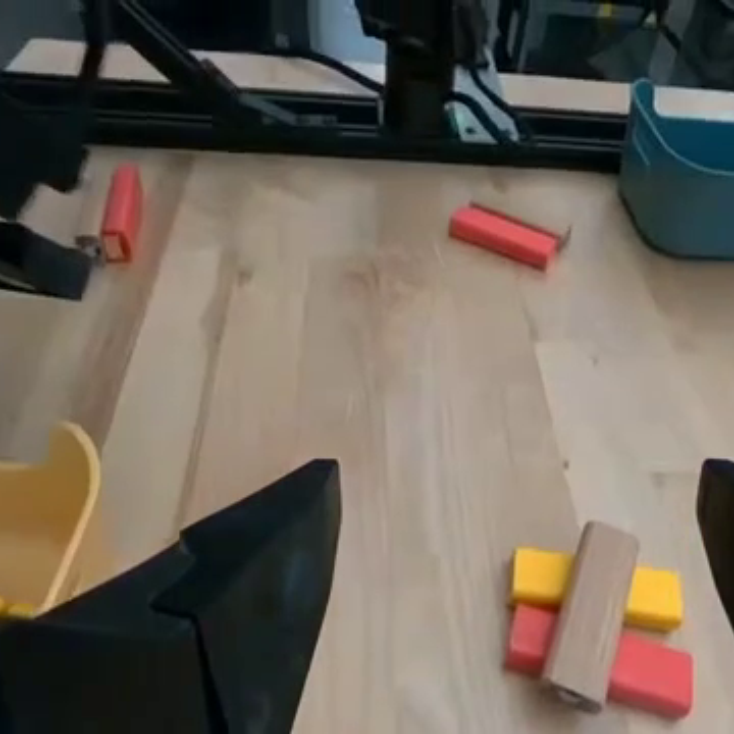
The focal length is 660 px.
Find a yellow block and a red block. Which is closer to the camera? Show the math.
Yellow block: pixel (543, 567), depth: about 29.2 cm
Red block: pixel (525, 243), depth: about 46.1 cm
Depths: 29.2 < 46.1
Answer: yellow block
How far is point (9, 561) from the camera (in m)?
0.276
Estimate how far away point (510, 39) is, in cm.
209.8
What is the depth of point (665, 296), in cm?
46.1
